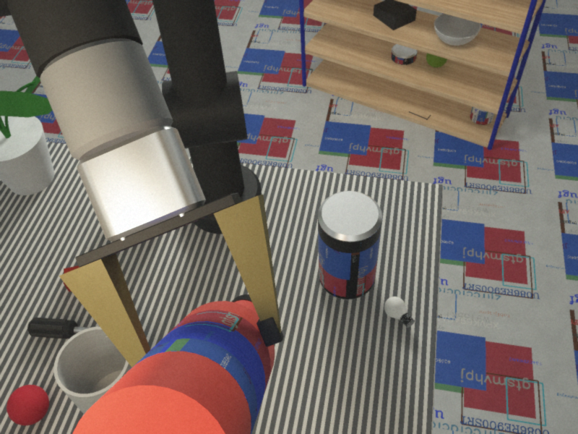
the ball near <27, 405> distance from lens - 58.8 cm.
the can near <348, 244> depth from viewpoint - 59.6 cm.
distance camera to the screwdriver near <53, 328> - 65.8 cm.
